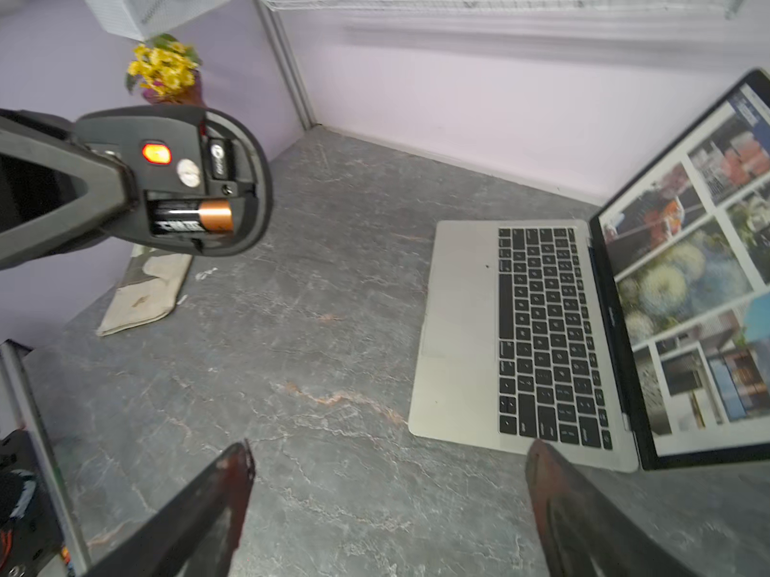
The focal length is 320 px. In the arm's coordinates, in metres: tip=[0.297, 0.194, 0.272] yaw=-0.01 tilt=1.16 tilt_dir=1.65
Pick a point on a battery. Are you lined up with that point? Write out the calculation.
Battery: at (196, 215)
Going straight down, the gripper lands at: (445, 533)
Error right in the image ≈ -0.077 m
Error up in the image ≈ 0.085 m
Image right, in the arm's axes = (cos(yaw), sin(yaw)) = (cos(-0.01), sin(-0.01)) = (1.000, -0.010)
Image up, in the arm's axes = (-sin(yaw), cos(yaw)) = (0.010, 1.000)
Move = error right * image right + error up * image up = -0.077 * (1.000, -0.010) + 0.085 * (0.010, 1.000) = (-0.076, 0.086) m
New position = tip + move = (0.297, 0.194) + (-0.076, 0.086) = (0.221, 0.280) m
Length of the move = sqrt((-0.076)^2 + 0.086^2) = 0.115 m
Lined up (within 0.02 m)? 0.115 >= 0.02, so no
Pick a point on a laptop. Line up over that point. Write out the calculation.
Laptop: at (639, 337)
Going straight down, the gripper lands at: (445, 533)
Error right in the image ≈ 0.215 m
Error up in the image ≈ 0.151 m
Image right, in the arm's axes = (cos(yaw), sin(yaw)) = (cos(-0.01), sin(-0.01)) = (1.000, -0.010)
Image up, in the arm's axes = (-sin(yaw), cos(yaw)) = (0.010, 1.000)
Move = error right * image right + error up * image up = 0.215 * (1.000, -0.010) + 0.151 * (0.010, 1.000) = (0.217, 0.149) m
New position = tip + move = (0.297, 0.194) + (0.217, 0.149) = (0.514, 0.343) m
Length of the move = sqrt(0.217^2 + 0.149^2) = 0.263 m
Already lined up (within 0.02 m)? 0.263 >= 0.02, so no
